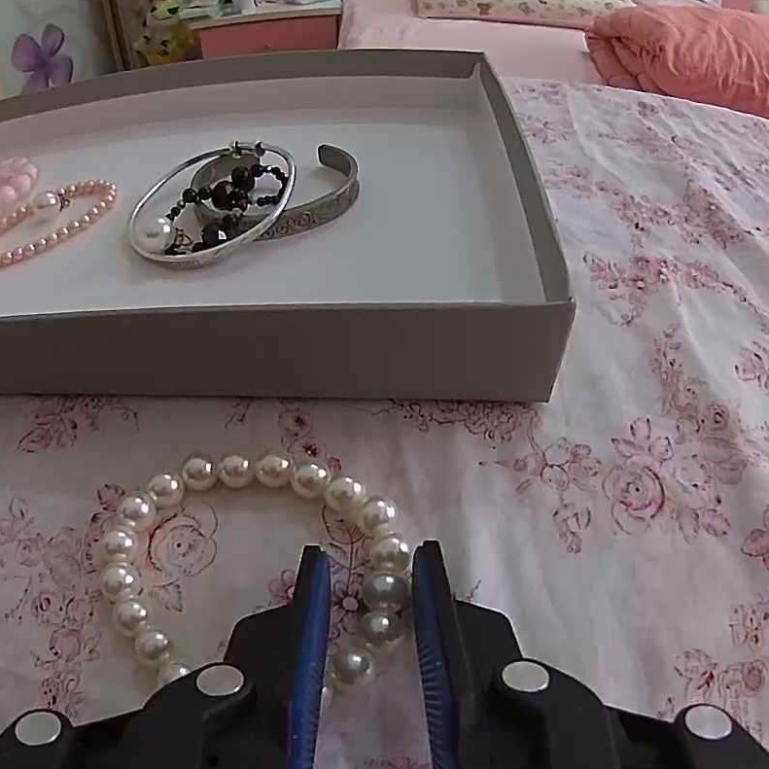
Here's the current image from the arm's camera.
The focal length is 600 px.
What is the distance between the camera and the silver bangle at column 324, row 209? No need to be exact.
The camera sees the silver bangle at column 324, row 209 at a depth of 8 in.
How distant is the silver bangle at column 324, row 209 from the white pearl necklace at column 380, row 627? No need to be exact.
Between the white pearl necklace at column 380, row 627 and the silver bangle at column 324, row 209, the distance is 6 in.
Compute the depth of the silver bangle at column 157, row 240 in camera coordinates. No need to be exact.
Relative to the camera, the silver bangle at column 157, row 240 sits at a depth of 8 in.
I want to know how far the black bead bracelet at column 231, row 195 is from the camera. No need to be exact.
Judging by eye, the black bead bracelet at column 231, row 195 is 8 in from the camera.
